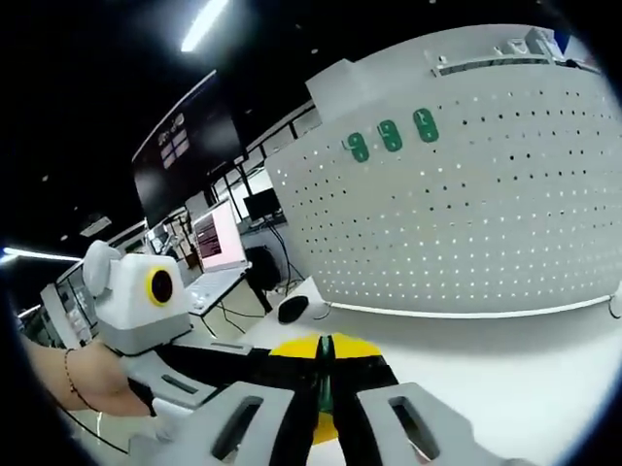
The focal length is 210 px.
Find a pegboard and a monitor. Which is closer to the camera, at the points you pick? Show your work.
Pegboard: at (484, 209), depth ≈ 20.3 cm
Monitor: at (262, 204), depth ≈ 280.4 cm
Compare the depths: 20.3 < 280.4
Answer: pegboard
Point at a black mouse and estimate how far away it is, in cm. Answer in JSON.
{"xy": [293, 308], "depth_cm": 51.0}
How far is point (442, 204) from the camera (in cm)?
23.9
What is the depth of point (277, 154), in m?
0.375
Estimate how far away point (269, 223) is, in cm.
265.2
